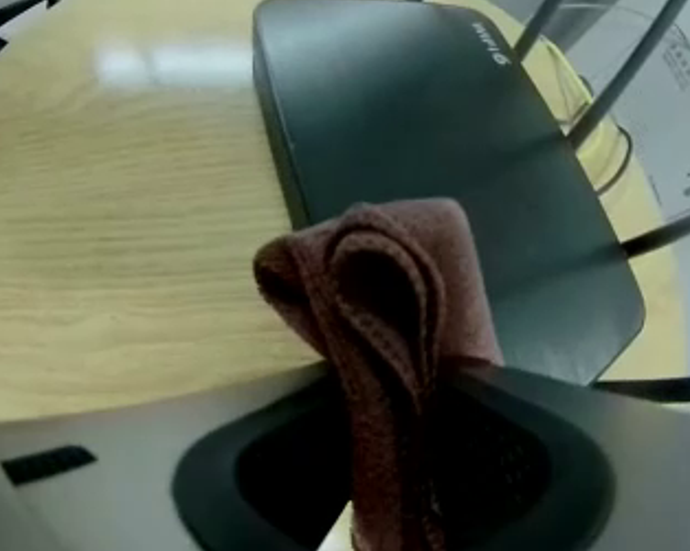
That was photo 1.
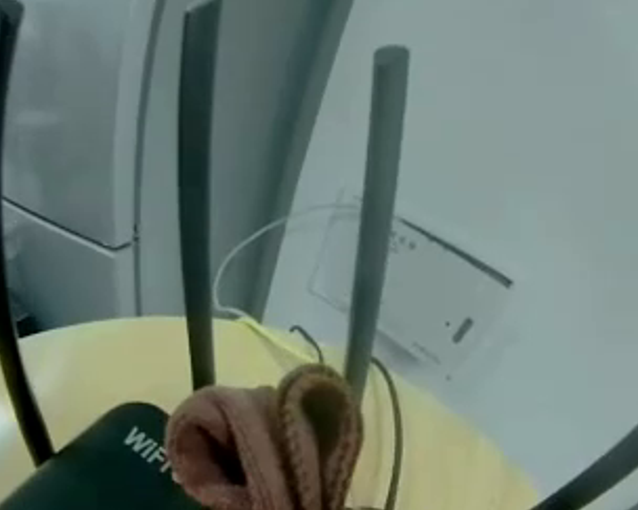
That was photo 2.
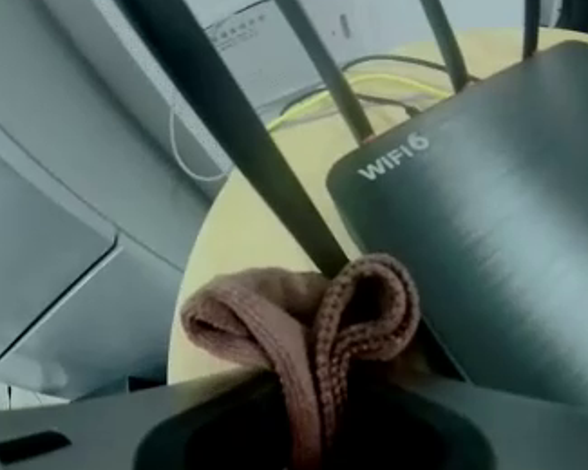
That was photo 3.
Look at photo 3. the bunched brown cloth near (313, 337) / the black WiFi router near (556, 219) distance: 104 millimeters
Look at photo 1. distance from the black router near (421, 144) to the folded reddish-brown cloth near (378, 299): 90 millimeters
